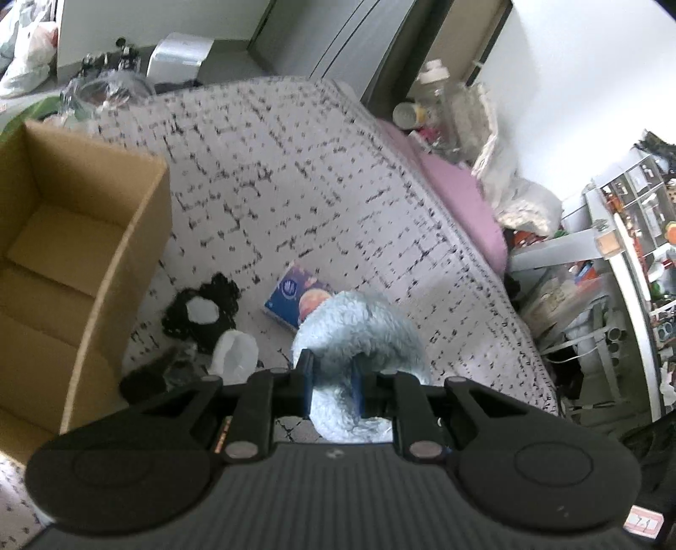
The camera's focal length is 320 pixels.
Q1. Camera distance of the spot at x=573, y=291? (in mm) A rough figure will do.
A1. It's 652 millimeters away.

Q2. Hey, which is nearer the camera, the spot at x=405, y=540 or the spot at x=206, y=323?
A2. Closer: the spot at x=405, y=540

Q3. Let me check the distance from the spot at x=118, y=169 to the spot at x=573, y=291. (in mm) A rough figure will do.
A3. 921 millimeters

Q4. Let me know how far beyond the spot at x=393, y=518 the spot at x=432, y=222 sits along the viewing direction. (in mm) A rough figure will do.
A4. Around 393 millimeters, I think.

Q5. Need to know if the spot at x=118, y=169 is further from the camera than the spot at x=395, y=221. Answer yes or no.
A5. No

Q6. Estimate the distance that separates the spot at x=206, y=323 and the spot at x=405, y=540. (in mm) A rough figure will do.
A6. Roughly 218 millimeters.

